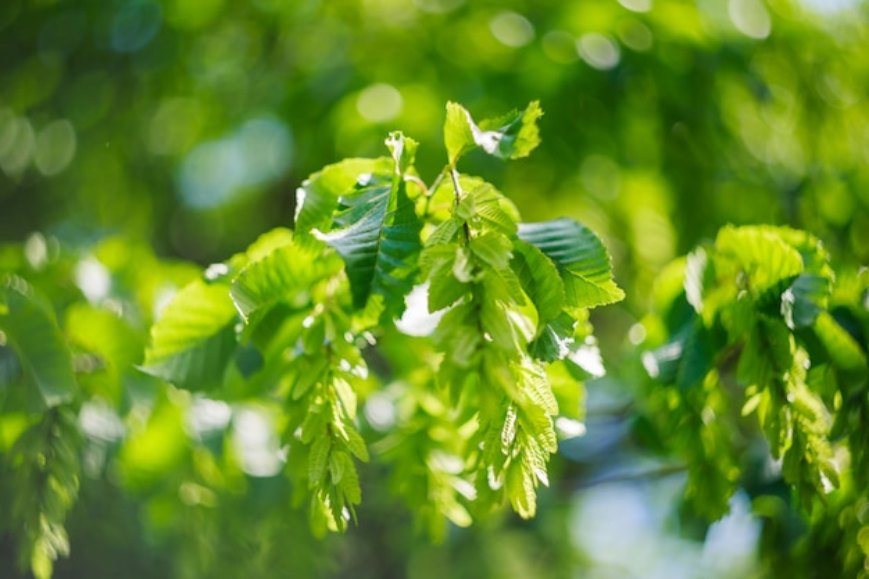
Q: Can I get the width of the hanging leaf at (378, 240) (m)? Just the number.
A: 0.039
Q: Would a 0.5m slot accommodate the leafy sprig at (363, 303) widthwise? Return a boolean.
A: true
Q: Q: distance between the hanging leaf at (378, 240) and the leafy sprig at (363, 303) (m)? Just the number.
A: 0.028
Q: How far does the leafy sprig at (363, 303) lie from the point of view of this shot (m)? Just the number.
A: 0.539
